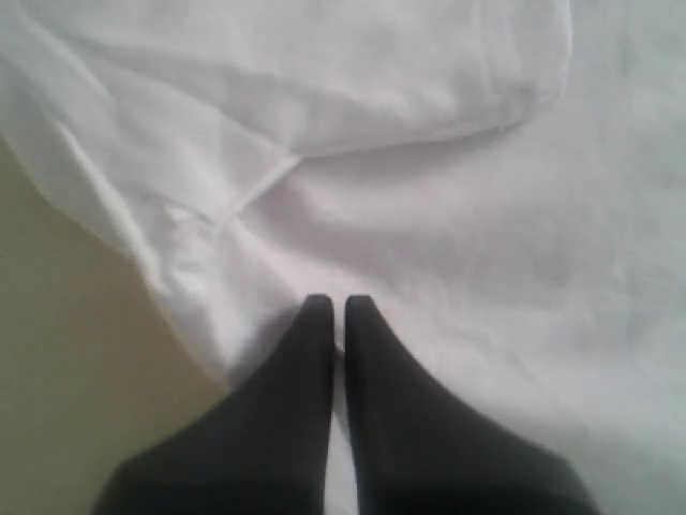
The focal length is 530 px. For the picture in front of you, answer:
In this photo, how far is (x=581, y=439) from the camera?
158 millimetres

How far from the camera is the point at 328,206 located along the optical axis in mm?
139

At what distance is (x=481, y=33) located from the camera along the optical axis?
143mm

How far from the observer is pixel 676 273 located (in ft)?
0.513

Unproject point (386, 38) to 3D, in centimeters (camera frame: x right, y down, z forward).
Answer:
(1.2, -5.1, 13.9)

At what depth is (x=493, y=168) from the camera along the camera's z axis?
0.484 ft

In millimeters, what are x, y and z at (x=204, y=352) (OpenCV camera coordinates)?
(-34, 30, 132)

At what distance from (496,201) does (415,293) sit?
34mm

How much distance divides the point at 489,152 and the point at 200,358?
3.73 inches

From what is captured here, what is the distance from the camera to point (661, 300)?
15.7 cm

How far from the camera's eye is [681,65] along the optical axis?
6.07 inches

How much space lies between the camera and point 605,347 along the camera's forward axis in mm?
156

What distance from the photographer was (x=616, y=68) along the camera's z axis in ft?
0.497

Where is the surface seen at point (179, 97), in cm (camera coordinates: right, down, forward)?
(-4.0, -3.4, 13.2)

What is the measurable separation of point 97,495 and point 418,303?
0.313 ft

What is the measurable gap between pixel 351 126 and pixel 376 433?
0.293 feet

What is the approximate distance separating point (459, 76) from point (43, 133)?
10.5cm
